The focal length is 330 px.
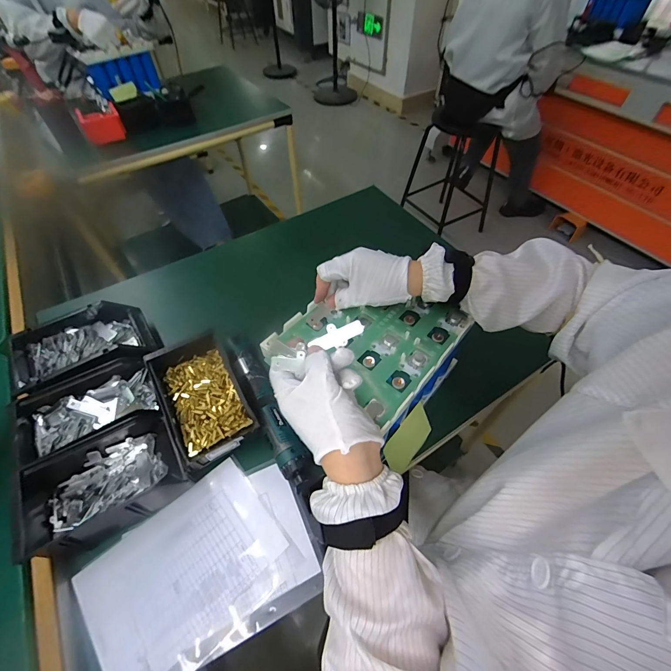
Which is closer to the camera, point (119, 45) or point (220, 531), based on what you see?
point (220, 531)

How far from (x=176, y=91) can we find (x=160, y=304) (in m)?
0.899

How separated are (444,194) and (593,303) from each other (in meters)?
1.784

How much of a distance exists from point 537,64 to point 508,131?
245 millimetres

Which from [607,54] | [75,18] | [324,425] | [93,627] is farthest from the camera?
[607,54]

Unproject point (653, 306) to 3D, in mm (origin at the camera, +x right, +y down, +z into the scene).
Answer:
(258, -24, 271)

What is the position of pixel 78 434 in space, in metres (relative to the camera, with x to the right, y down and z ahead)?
(-0.346, 0.133, 0.450)

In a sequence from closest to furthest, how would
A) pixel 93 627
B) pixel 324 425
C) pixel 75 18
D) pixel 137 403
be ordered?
1. pixel 324 425
2. pixel 93 627
3. pixel 137 403
4. pixel 75 18

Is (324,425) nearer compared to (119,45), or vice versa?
(324,425)

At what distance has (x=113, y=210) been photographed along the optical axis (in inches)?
66.03

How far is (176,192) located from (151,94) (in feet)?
1.069

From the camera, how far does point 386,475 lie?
285 millimetres

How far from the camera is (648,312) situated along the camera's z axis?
27.2 centimetres

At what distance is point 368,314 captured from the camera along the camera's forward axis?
0.438 m

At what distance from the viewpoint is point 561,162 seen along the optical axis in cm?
161.1

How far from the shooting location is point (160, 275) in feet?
2.516

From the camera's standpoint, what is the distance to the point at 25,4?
111.0cm

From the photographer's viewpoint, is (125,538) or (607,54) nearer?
(125,538)

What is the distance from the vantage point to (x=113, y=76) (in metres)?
1.152

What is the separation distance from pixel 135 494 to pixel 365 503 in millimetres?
330

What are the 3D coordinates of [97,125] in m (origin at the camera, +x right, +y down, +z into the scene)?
(-0.726, -0.639, 1.020)

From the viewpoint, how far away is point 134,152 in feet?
3.632

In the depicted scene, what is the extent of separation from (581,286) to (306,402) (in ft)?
1.060
